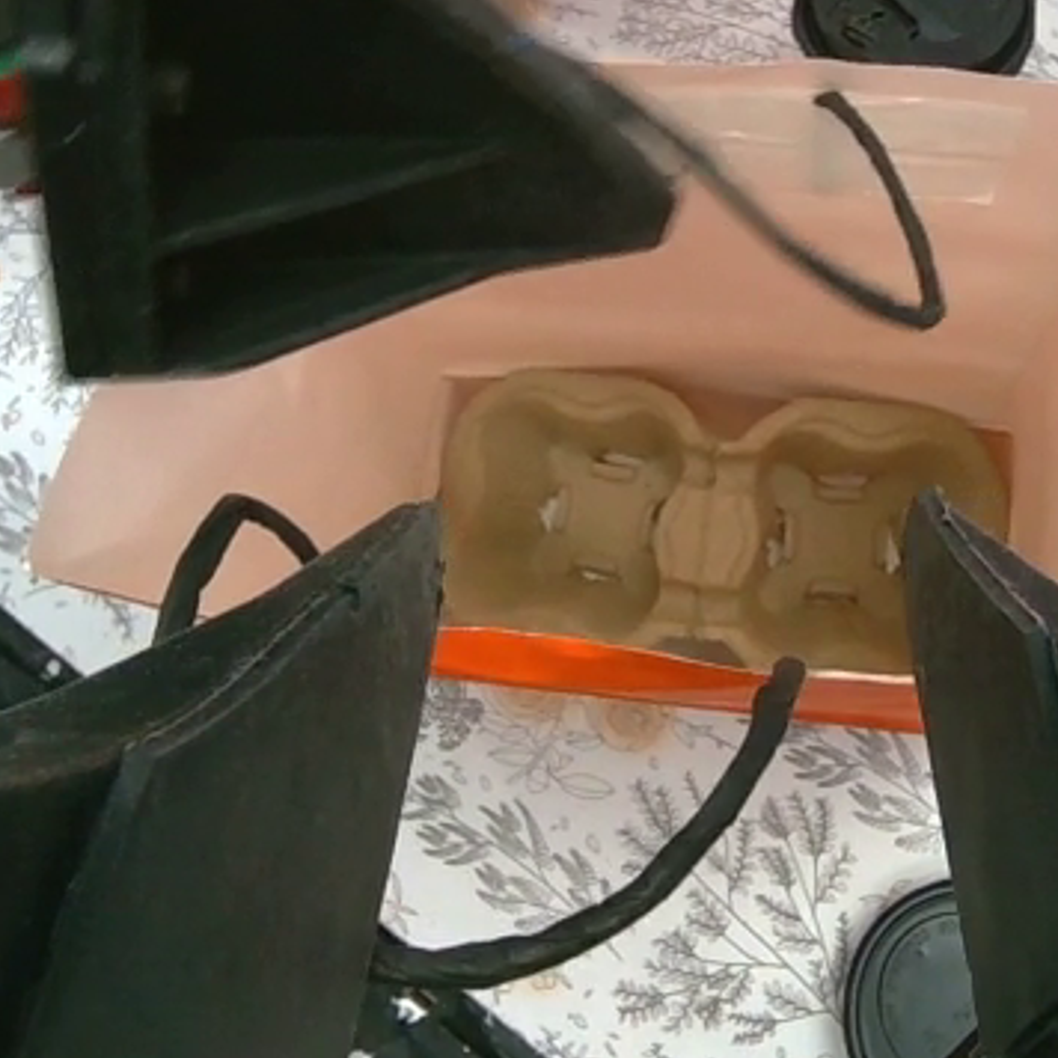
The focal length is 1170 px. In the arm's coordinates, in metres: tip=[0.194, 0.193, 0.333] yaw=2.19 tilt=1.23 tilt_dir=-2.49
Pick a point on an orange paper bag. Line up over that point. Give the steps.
Orange paper bag: pixel (1053, 188)
Going straight down, the gripper lands at: (749, 718)
Error right in the picture ≈ 0.075 m
Error up in the picture ≈ 0.094 m
Picture right, in the arm's axes = (cos(yaw), sin(yaw)) = (cos(2.19), sin(2.19)) = (-0.580, 0.814)
Picture up, in the arm's axes = (-sin(yaw), cos(yaw)) = (-0.814, -0.580)
Move = error right × picture right + error up × picture up = 0.075 × (-0.580, 0.814) + 0.094 × (-0.814, -0.580) = (-0.120, 0.007) m
New position = tip + move = (0.194, 0.193) + (-0.120, 0.007) = (0.074, 0.200) m
Distance to move = √((-0.120)² + 0.007²) = 0.120 m
Lined up already (within 0.02 m)? 0.120 ≥ 0.02, so no
